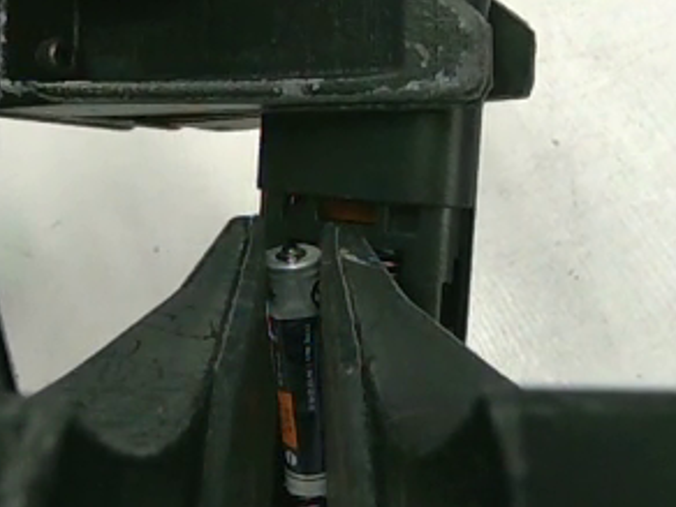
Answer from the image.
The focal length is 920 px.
For this image, is the camera closer to the surface at 408,239 or not, when compared with the surface at 218,325? Answer yes or no.
no

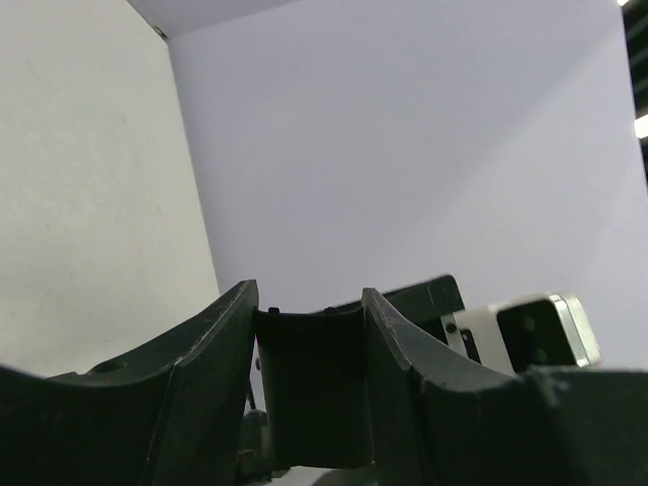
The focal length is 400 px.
For this image, is the camera closer to the surface at 519,180 or not, when compared with the surface at 330,329? Answer yes or no.
no

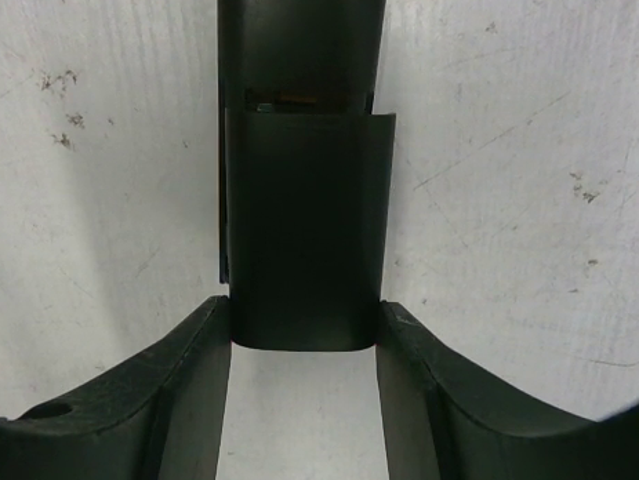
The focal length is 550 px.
For this image, is the camera closer to the surface at 432,403 or not, when compared with the surface at 17,146? Answer yes or no.
yes

